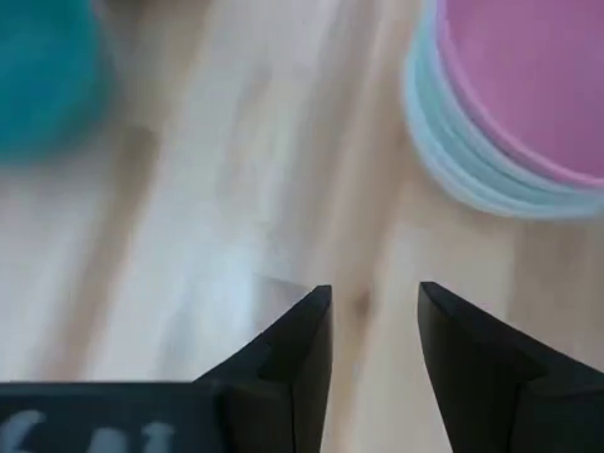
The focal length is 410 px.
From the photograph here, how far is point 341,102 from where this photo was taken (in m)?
0.306

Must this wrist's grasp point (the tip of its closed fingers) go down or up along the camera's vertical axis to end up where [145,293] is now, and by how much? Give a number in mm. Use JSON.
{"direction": "down", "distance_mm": 26}

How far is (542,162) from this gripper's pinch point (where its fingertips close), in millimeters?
118

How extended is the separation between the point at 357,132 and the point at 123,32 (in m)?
0.200

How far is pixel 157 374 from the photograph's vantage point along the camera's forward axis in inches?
10.93

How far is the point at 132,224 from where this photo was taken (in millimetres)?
298

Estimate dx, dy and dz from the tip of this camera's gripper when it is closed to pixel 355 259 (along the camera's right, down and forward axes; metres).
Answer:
(0.018, 0.003, 0.175)

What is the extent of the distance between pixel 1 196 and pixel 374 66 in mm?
289

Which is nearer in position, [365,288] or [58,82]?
[365,288]

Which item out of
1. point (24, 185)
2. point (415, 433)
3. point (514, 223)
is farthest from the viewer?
point (24, 185)

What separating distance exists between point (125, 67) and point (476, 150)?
0.885 ft

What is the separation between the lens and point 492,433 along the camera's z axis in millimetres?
63

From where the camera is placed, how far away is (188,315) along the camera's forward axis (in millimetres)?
283

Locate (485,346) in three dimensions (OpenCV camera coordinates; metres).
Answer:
(0.031, 0.020, 0.067)

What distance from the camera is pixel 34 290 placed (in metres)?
0.294

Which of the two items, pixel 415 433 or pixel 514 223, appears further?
pixel 514 223

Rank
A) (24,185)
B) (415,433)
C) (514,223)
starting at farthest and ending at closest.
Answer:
(24,185) → (514,223) → (415,433)

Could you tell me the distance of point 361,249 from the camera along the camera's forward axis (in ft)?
0.931

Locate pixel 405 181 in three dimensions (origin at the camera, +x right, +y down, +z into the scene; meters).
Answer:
(0.076, -0.032, 0.291)

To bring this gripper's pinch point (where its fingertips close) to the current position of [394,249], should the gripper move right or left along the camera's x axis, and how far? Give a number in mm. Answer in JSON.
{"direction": "right", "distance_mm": 46}

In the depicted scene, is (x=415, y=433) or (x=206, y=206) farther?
(x=206, y=206)

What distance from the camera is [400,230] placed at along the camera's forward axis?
0.933 ft

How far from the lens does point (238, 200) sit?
297 mm

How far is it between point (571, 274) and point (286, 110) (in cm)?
23.8

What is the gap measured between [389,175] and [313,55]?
0.111 metres

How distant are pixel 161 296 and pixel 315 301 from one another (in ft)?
0.721

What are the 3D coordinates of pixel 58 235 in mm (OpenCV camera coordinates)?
(-171, 7, 300)
